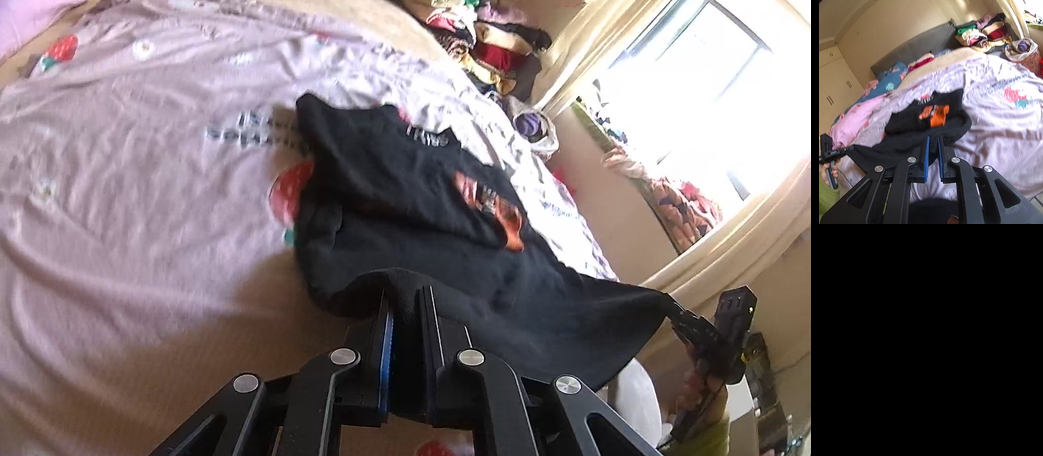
Work out whether the grey headboard at <917, 45> or the pink quilt at <853, 119> is the more distant one. Use a full sentence.
=> Ranking the grey headboard at <917, 45> and the pink quilt at <853, 119> by depth, the farther comes out as the grey headboard.
Work out whether the shirt at <917, 117> or the point at <947, 27> is the more distant one. Use a full sentence.
=> Ranking the shirt at <917, 117> and the point at <947, 27> by depth, the farther comes out as the point at <947, 27>.
Work out whether the point at <857, 77> or the point at <883, 154> is the more distant one. Use a full sentence.
=> Ranking the point at <857, 77> and the point at <883, 154> by depth, the farther comes out as the point at <857, 77>.
Work out whether the point at <891, 58> or the point at <978, 105> is the more distant one. Use a full sentence.
=> Ranking the point at <891, 58> and the point at <978, 105> by depth, the farther comes out as the point at <891, 58>.
Work out whether the point at <881, 68> or the point at <1023, 112> is the more distant one. Use a full sentence.
=> Ranking the point at <881, 68> and the point at <1023, 112> by depth, the farther comes out as the point at <881, 68>.
From the shirt at <917, 117>, how far is the pink quilt at <853, 119>? Use a full sentence.
=> In the real scene, the shirt at <917, 117> and the pink quilt at <853, 119> are separated by 77.3 cm, point to point.
What distance is there between the grey headboard at <917, 45> and the point at <883, 154>? Use a full sentence.
=> The distance separating the grey headboard at <917, 45> and the point at <883, 154> is roughly 216.4 cm.
The point at <978, 105> is how far from the point at <881, 68>? Use a full sentence.
=> As the crow flies, the point at <881, 68> to the point at <978, 105> is 245.7 cm.
